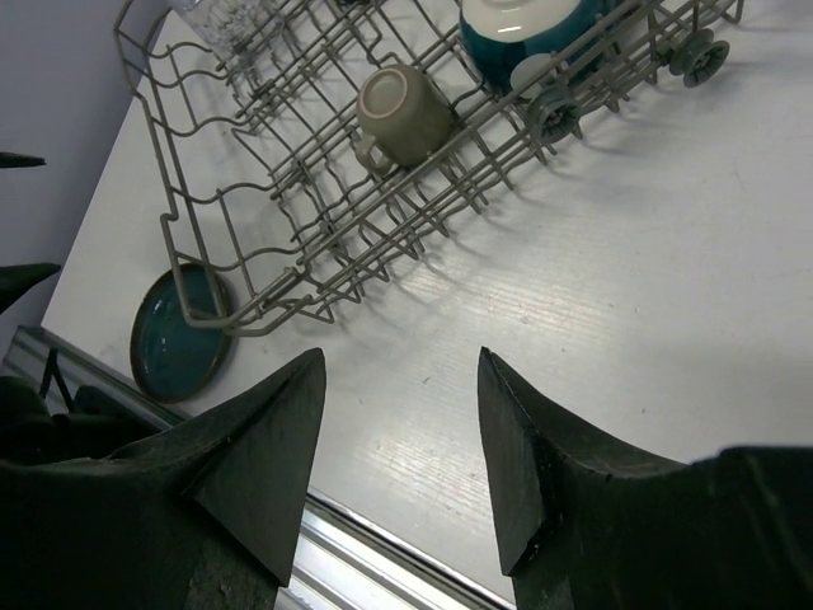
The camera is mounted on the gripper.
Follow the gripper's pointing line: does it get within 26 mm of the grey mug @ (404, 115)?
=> no
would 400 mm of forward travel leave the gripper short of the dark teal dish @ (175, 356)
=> no
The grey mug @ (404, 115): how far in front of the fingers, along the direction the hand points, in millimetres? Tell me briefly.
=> Still 251 mm.
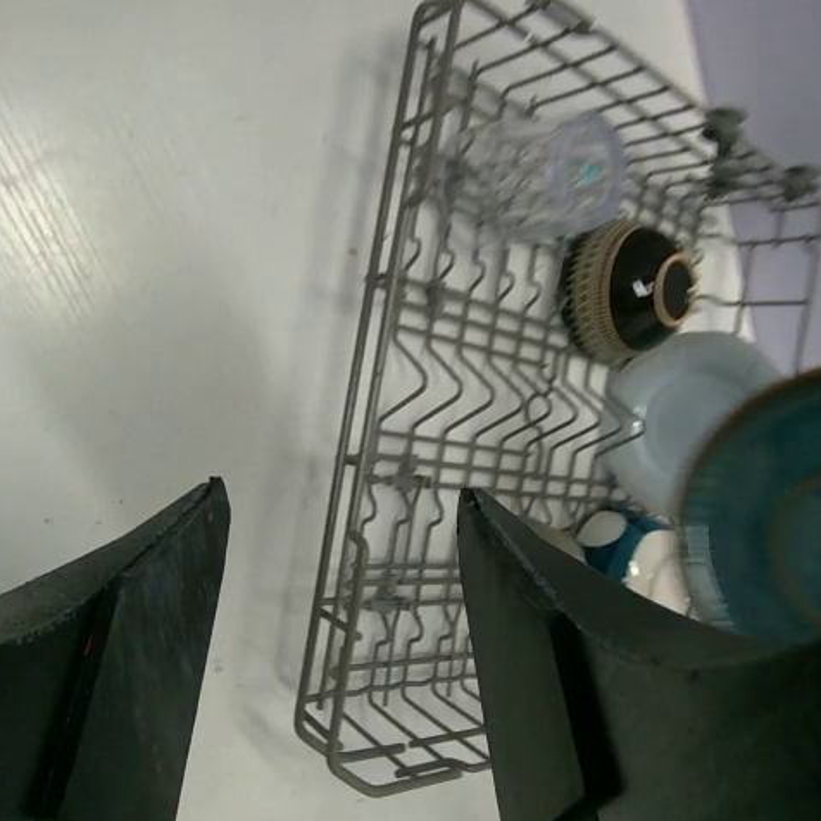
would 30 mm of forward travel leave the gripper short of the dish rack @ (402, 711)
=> yes
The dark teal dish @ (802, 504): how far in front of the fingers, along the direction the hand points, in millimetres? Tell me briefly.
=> Still 47 mm.
